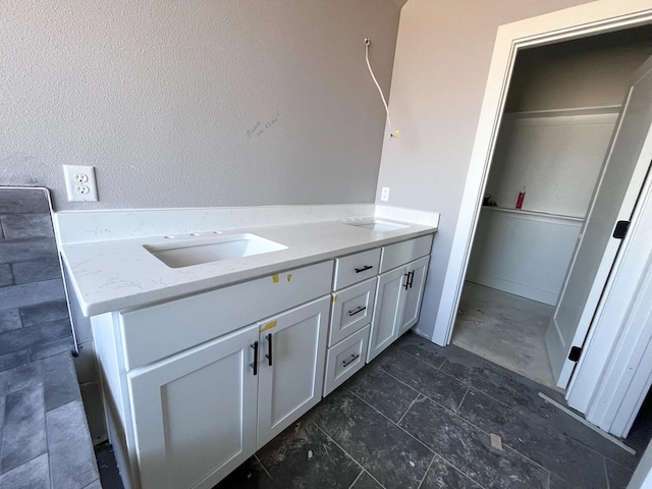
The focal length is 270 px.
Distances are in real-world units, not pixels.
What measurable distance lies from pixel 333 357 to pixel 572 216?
9.29 feet

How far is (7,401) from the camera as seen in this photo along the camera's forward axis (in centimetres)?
74

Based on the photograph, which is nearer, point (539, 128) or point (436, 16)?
point (436, 16)

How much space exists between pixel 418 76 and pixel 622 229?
4.68ft

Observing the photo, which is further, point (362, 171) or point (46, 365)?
point (362, 171)

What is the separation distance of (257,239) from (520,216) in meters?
2.97

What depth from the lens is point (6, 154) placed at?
76 cm

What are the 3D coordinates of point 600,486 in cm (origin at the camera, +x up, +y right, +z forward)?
(-98, 111, 108)

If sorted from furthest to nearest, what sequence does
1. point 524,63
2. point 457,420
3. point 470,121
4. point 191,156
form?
point 524,63
point 470,121
point 457,420
point 191,156

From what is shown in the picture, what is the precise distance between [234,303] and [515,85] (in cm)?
346

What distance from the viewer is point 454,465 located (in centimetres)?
111

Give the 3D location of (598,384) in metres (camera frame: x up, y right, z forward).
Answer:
(-0.72, 1.40, 1.37)

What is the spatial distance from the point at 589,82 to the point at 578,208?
1.12m

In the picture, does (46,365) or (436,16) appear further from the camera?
(436,16)

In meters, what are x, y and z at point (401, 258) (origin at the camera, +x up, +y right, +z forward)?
(-0.08, 0.44, 1.56)

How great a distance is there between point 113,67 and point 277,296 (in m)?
0.93

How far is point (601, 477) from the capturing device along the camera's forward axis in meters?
1.11

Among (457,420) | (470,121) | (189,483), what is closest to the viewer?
(189,483)

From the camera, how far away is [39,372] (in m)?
0.85

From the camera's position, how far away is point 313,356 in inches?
45.1

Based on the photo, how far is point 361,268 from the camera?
4.11ft

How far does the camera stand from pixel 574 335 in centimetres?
153

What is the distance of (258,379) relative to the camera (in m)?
0.92
